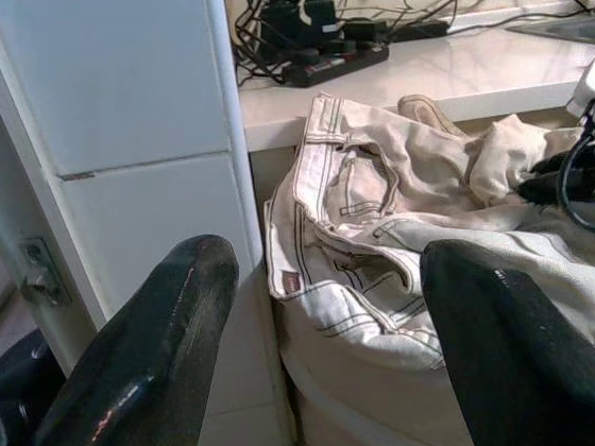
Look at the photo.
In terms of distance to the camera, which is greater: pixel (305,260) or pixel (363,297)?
pixel (305,260)

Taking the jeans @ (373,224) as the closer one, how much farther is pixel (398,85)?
0.256 m

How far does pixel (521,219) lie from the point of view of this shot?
0.326 m

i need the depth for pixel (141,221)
0.320 m

